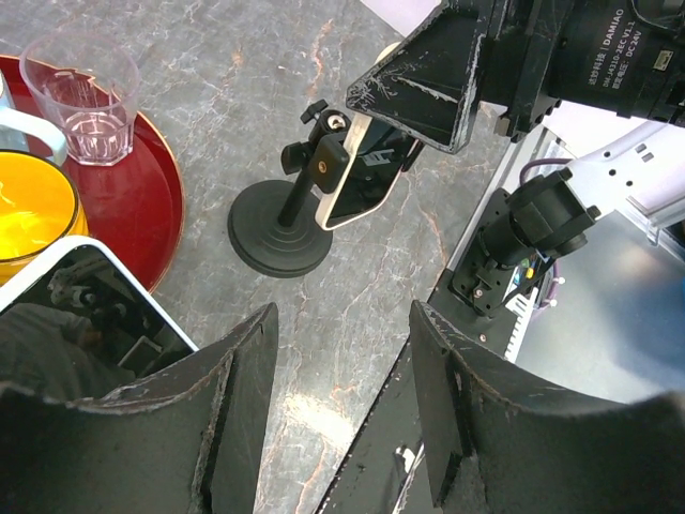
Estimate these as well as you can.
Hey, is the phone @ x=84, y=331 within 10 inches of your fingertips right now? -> yes
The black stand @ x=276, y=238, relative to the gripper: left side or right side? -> I'd say left.
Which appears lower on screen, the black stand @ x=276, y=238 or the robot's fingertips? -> In the photo, the robot's fingertips appear lower than the black stand @ x=276, y=238.
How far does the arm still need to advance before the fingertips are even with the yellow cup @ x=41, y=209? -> Looks like 6.8 inches.
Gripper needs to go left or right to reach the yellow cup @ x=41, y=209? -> That's left.
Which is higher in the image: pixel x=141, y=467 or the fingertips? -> In the image, the fingertips appear higher than pixel x=141, y=467.
